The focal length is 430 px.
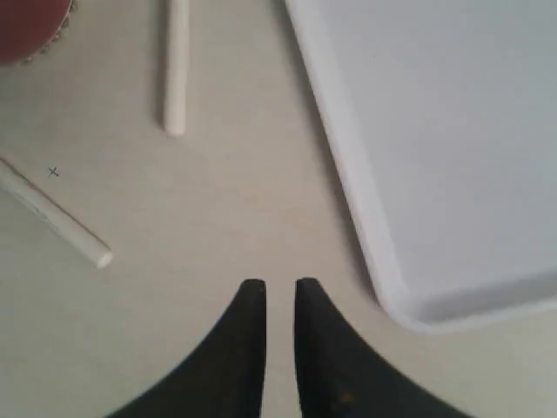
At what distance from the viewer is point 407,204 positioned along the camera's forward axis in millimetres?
266

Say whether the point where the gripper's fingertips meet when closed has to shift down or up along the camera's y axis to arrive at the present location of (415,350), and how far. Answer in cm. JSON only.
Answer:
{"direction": "down", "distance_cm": 6.6}

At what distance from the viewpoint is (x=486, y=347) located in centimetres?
26.4

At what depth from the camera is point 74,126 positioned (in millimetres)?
308

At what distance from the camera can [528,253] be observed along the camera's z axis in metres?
0.256

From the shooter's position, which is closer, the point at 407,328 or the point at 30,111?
the point at 407,328

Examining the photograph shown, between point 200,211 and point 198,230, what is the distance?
1.3 centimetres

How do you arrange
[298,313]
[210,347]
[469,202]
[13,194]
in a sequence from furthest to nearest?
[13,194] → [469,202] → [298,313] → [210,347]

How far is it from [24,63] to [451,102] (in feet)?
0.962

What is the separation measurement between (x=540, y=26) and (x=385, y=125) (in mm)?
100

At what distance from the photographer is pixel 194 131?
291mm

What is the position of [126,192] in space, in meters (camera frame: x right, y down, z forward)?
(-0.106, 0.000, 0.304)

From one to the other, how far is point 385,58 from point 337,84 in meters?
0.032

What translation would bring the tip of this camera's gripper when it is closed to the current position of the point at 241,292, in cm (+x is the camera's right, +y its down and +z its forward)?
(-1.0, -0.9, -1.3)

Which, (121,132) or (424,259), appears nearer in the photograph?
(424,259)

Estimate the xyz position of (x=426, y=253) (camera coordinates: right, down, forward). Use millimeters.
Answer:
(92, 38, 266)

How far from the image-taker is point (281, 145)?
0.281 m

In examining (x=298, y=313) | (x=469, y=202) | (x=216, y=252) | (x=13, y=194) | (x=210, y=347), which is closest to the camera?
(x=210, y=347)

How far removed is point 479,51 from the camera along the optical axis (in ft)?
0.832

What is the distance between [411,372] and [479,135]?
15.3cm

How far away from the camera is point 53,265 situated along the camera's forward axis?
12.55 inches

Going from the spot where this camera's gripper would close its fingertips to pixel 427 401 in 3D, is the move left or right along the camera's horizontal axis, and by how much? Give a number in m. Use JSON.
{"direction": "right", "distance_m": 0.021}

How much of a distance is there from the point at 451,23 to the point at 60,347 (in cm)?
34.7

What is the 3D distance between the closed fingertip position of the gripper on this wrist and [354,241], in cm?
16.3

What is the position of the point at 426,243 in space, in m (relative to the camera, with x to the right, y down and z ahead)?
(0.092, 0.031, 0.266)

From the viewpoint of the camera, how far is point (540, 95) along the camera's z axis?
0.248 meters
